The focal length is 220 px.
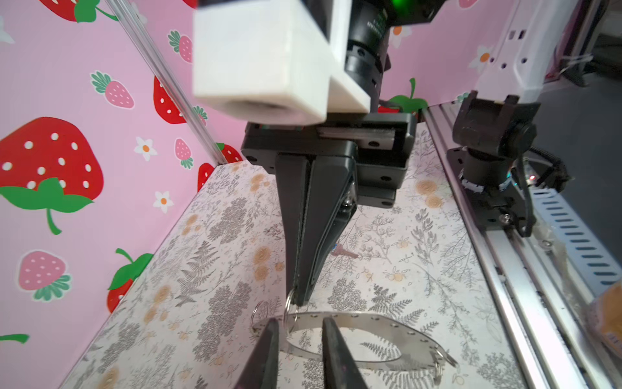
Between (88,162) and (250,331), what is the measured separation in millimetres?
524

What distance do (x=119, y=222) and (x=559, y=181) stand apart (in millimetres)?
898

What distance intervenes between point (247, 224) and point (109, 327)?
1.149ft

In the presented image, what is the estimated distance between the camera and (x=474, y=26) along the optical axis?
492mm

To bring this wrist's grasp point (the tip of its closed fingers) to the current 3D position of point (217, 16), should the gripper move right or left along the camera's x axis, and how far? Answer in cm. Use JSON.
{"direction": "left", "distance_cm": 1.9}

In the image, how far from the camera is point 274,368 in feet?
0.24

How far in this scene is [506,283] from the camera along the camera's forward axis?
0.29 metres

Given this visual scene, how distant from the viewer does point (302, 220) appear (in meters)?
0.12

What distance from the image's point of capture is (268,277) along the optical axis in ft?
1.36

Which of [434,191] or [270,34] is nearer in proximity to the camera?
[270,34]

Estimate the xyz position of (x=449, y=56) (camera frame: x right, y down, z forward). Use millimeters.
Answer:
(365, -340, 535)

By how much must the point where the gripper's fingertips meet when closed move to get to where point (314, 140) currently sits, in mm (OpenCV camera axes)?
(8, -84, 27)

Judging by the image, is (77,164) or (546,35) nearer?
(546,35)

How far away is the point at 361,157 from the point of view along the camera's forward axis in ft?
0.43

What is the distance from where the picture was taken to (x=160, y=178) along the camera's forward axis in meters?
0.66

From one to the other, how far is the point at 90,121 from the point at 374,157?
0.69m

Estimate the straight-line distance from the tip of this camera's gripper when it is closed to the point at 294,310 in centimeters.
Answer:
3.3

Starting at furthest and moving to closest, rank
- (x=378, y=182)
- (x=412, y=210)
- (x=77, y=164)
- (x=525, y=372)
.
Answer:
(x=77, y=164) → (x=412, y=210) → (x=525, y=372) → (x=378, y=182)

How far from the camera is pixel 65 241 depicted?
1.500 ft

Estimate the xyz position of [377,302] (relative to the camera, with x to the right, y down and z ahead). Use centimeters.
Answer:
(11.2, 13.6, 32.0)

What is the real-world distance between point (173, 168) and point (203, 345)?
533 mm

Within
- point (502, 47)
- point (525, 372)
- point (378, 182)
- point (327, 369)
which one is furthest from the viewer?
point (502, 47)

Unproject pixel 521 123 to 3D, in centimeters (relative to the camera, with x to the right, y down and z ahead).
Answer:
(28.5, -9.9, 28.2)

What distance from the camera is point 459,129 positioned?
1.085ft

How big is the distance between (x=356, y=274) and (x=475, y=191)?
24.8 cm

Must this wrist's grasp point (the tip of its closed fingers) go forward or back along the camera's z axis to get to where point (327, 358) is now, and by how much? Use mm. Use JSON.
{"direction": "back", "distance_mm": 18}

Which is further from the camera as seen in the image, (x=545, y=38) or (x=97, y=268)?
(x=97, y=268)
